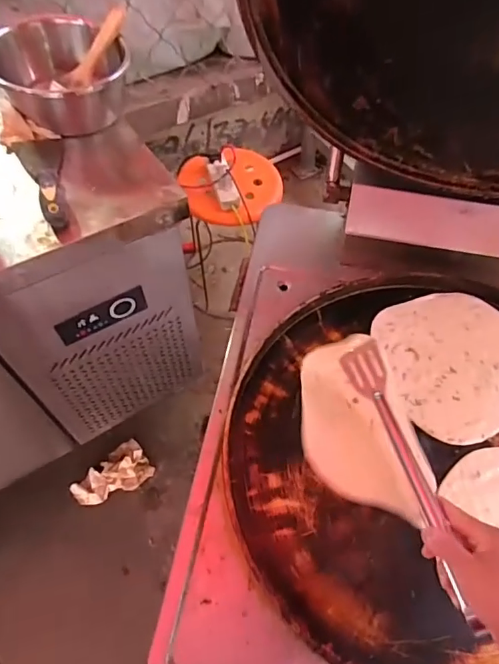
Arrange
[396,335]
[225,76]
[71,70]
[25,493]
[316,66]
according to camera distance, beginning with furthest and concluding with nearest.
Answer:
[225,76] > [25,493] > [71,70] > [396,335] > [316,66]

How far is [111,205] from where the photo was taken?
78.6cm

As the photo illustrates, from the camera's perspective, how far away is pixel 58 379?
976mm

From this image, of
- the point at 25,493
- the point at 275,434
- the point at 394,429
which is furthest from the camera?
the point at 25,493

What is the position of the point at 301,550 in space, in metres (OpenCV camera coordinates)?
(0.063, 0.261, 0.557)

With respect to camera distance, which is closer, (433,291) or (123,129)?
(433,291)

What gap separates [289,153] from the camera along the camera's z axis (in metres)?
1.92

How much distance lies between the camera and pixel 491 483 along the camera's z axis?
59.2cm

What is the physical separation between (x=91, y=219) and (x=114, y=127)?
0.777 ft

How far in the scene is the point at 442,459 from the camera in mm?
624

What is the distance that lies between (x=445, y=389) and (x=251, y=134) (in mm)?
1456

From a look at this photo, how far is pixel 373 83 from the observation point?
57.2 centimetres

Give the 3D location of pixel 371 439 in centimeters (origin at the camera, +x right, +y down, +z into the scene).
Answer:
(13.3, 11.7, 50.7)

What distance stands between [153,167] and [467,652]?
31.86 inches

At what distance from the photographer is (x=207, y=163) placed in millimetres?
1329

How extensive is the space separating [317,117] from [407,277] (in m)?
0.30

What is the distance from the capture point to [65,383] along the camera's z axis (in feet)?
3.28

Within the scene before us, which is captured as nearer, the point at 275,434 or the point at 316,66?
the point at 316,66

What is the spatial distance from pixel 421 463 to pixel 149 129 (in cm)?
141.4

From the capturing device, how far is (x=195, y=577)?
58.3cm

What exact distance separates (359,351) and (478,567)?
24.1cm

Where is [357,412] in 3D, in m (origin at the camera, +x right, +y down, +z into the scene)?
(0.120, 0.089, 0.515)

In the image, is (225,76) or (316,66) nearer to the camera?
(316,66)
